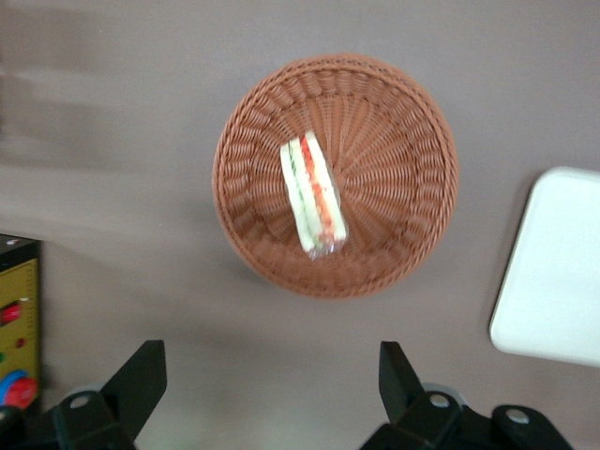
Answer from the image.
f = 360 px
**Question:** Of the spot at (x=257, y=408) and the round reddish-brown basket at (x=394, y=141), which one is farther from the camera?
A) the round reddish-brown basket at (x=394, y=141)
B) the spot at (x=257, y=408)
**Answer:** B

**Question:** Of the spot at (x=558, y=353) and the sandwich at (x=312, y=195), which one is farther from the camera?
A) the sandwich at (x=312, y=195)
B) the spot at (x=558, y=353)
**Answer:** B

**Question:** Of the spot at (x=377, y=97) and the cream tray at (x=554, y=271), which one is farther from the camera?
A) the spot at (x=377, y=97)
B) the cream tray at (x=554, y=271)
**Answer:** B

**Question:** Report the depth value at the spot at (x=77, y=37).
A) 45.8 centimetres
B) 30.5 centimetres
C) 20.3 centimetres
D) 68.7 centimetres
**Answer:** A

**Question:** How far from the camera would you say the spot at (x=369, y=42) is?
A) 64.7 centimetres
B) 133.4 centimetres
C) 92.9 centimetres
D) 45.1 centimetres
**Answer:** D

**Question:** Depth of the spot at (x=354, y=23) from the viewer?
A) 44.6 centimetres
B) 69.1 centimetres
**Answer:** A

